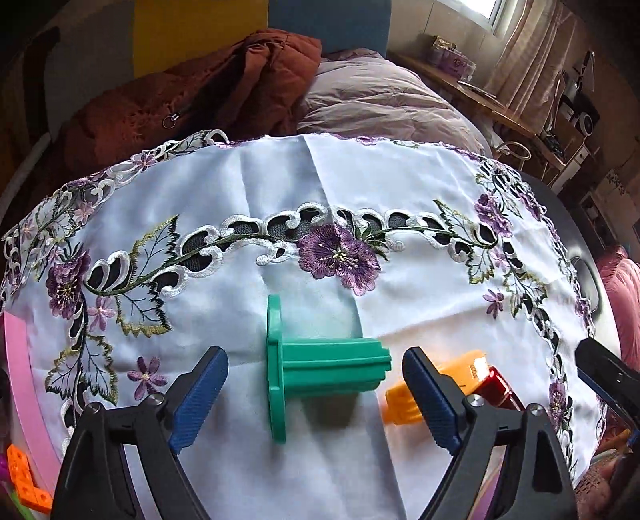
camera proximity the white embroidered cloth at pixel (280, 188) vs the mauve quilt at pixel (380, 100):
The white embroidered cloth
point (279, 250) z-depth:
16 cm
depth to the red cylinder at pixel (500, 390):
12 cm
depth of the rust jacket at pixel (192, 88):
30 cm
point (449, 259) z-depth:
19 cm
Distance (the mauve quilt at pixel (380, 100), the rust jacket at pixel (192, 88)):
34 cm
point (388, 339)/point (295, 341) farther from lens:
Point (388, 339)
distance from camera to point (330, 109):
34 cm
